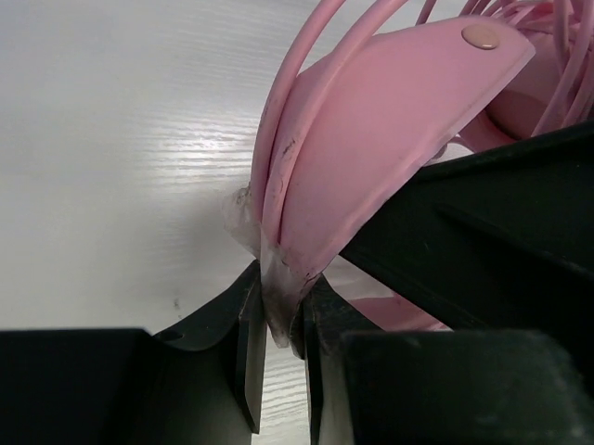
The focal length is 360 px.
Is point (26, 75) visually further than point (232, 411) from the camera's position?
Yes

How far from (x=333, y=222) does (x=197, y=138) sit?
0.134 metres

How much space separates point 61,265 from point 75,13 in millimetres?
130

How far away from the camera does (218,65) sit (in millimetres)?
214

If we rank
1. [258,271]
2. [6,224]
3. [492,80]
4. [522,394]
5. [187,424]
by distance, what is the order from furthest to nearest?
1. [6,224]
2. [258,271]
3. [492,80]
4. [187,424]
5. [522,394]

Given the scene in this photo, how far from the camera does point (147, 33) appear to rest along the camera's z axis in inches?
7.83

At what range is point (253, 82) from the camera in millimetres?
222

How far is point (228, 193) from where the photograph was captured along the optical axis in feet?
0.689

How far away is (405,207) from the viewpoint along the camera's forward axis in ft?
0.306

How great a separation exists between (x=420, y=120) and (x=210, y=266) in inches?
5.61

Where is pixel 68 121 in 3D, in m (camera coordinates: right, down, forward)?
(-0.116, -0.053, 0.180)

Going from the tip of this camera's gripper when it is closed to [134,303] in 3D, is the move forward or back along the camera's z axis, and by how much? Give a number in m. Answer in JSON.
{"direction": "forward", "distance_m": 0.035}

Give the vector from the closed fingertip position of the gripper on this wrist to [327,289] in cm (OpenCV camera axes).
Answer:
(1.4, 0.2, -4.3)

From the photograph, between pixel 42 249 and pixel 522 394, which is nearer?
pixel 522 394

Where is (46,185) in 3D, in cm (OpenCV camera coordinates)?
(-12.2, -2.0, 17.4)

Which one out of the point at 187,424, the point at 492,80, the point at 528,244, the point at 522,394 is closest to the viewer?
the point at 522,394

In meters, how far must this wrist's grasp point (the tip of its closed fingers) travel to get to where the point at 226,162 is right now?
0.089

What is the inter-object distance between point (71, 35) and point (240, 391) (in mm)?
201

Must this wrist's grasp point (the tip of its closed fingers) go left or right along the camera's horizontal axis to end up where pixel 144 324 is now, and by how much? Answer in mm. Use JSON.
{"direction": "left", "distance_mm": 74}

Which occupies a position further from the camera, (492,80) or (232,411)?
(492,80)

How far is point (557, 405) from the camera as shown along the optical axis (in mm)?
30

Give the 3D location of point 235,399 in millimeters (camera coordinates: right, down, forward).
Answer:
(-13, 34, 73)

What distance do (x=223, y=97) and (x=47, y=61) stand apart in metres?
0.088

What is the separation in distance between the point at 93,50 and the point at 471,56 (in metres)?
0.183

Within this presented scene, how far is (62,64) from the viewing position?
0.595ft

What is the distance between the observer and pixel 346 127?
102 millimetres

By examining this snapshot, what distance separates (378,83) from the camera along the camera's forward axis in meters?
0.103
